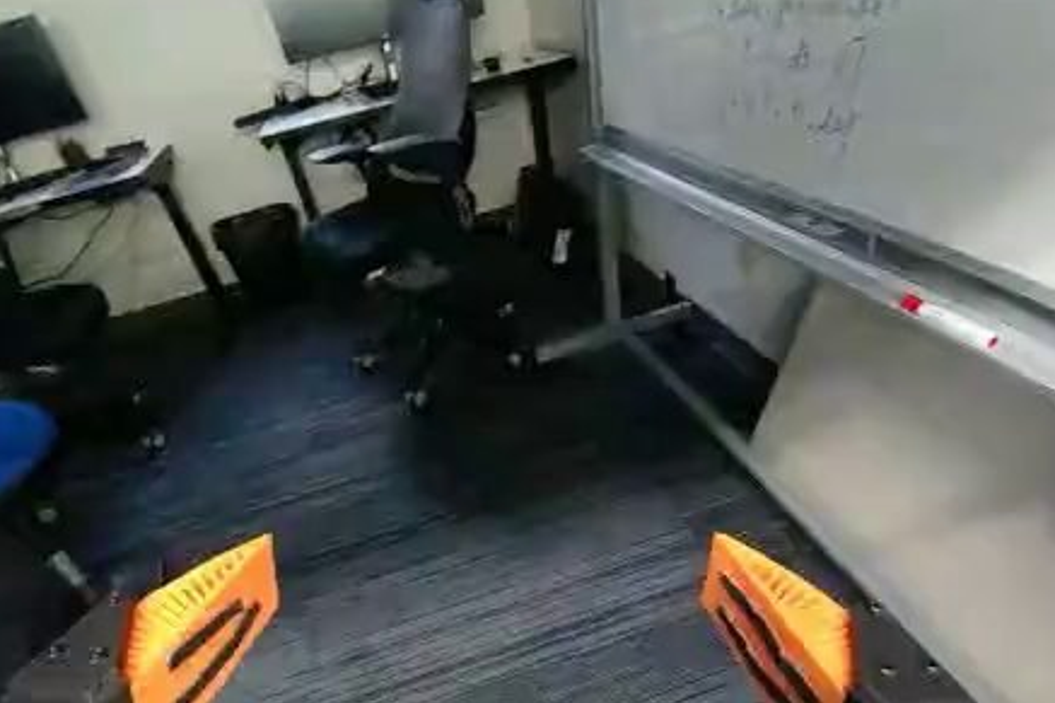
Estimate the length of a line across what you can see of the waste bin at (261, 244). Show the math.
Physical size ≈ 43.6 cm
Edge pixels: (251, 210), (279, 305)
Size in pixels = √((279 - 251)² + (305 - 210)²) = 99 px
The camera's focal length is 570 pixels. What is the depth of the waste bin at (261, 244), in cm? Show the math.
Distance = focal length × physical size / size in pixels = 570 × 43.6 / 99 = 251.0 cm
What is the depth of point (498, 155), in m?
2.86
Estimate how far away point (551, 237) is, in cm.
259.6
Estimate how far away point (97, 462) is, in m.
2.00
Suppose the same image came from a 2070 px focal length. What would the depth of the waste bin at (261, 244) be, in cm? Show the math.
Distance = focal length × physical size / size in pixels = 2070 × 43.6 / 99 = 911.6 cm
